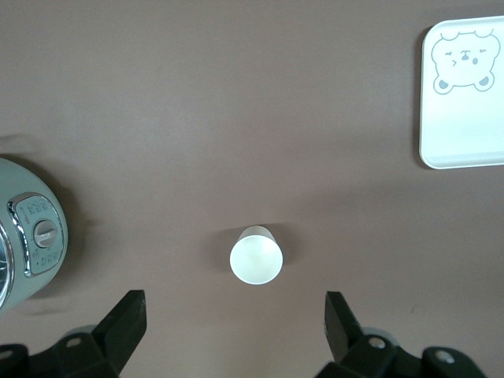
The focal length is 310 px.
Along the tool axis, the white cup sits beyond the tool tip by 11 inches.
